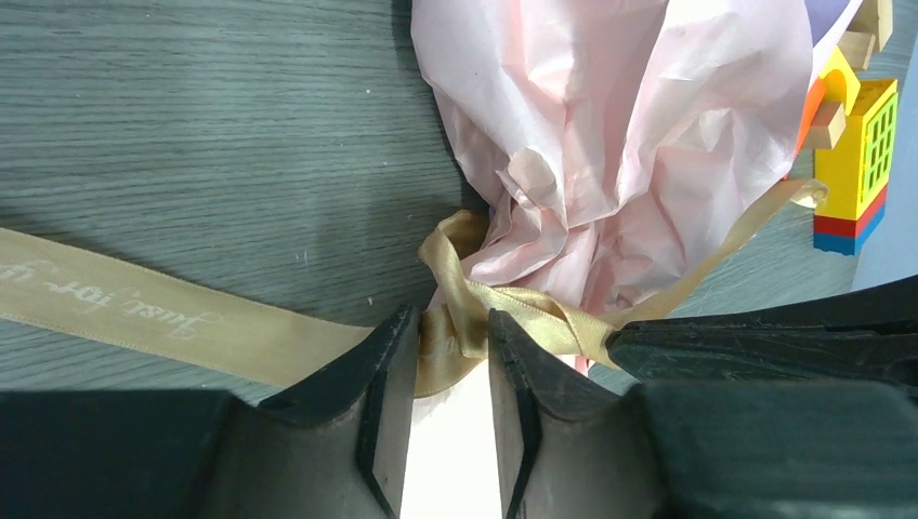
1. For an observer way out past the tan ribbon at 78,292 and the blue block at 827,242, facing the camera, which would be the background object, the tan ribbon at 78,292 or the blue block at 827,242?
the tan ribbon
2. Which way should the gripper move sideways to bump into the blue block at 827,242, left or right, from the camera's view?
right
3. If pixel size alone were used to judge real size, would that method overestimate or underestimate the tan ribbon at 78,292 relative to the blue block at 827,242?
overestimate
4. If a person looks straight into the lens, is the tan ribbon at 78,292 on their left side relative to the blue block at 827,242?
no
